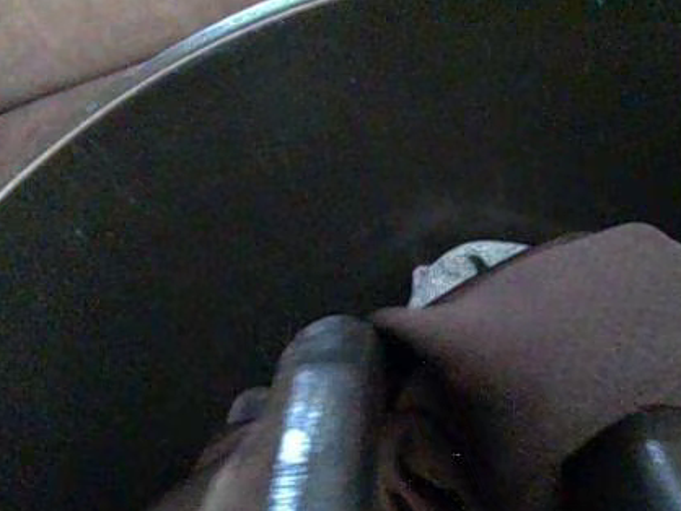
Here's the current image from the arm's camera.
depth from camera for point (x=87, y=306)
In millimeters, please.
223 mm
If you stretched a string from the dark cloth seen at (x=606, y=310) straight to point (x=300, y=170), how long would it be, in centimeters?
16.7 cm
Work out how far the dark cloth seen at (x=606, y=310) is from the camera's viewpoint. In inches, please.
3.0 in
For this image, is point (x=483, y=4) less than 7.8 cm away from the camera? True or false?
false
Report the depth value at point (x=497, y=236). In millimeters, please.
248 mm
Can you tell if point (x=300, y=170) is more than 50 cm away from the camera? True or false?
false
